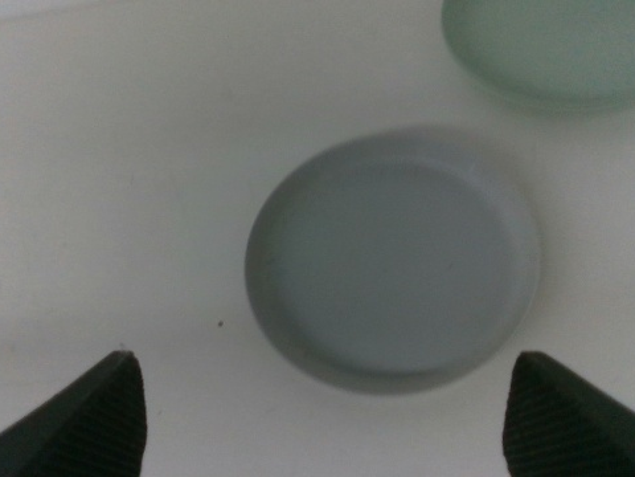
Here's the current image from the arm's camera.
Relative to the camera, the spot at pixel [110, 224] sits at a depth of 45.2 centimetres.
The spot at pixel [352, 280] lies at a distance from the spot at pixel [371, 247] of about 2.7 centimetres.
Depth-wise, the spot at pixel [371, 247] exceeds the spot at pixel [467, 374] by 5.6 centimetres.
The depth of the spot at pixel [598, 257] is 37.7 centimetres.
